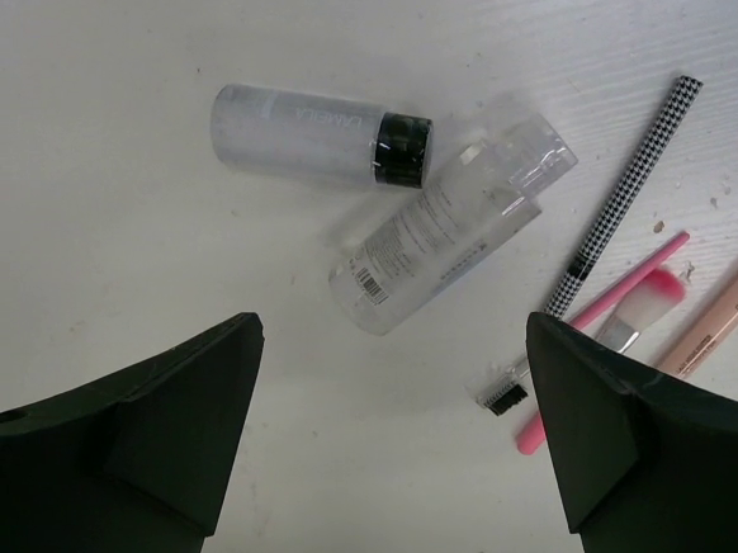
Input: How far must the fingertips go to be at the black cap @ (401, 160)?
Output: Approx. 7.9 centimetres
